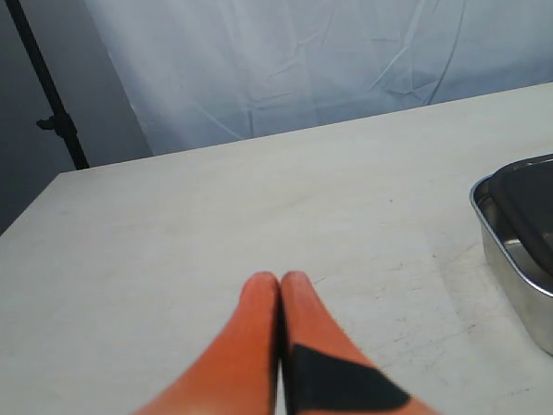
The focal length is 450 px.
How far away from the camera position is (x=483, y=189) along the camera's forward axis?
0.372 m

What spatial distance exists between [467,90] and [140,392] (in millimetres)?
641

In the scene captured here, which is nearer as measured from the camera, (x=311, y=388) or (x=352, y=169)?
(x=311, y=388)

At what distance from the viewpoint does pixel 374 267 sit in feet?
1.357

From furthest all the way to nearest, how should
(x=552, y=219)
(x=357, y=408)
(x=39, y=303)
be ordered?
(x=39, y=303) → (x=552, y=219) → (x=357, y=408)

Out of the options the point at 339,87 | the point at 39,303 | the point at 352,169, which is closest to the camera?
the point at 39,303

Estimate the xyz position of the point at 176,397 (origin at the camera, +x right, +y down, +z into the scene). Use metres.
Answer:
(-0.014, 0.027, 0.067)

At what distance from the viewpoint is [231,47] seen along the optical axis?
2.314 ft

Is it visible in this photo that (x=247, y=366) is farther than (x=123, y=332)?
No

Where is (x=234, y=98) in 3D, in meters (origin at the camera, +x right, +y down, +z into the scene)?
(-0.070, -0.182, 0.755)

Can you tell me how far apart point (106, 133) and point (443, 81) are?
0.579 m

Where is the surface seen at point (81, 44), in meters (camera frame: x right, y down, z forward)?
(-0.308, -0.258, 0.716)

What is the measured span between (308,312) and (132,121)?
0.763 m

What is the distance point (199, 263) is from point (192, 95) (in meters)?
0.382

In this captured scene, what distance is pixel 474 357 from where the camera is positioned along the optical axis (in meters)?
0.321

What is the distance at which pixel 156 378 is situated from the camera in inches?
14.21

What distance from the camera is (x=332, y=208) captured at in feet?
1.653

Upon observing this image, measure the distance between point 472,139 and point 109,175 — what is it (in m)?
0.521

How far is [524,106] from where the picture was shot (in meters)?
0.614

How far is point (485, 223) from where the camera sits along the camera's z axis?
1.115ft

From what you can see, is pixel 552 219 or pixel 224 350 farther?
pixel 552 219

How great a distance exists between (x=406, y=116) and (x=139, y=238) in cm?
41.1

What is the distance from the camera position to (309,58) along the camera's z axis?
708 millimetres
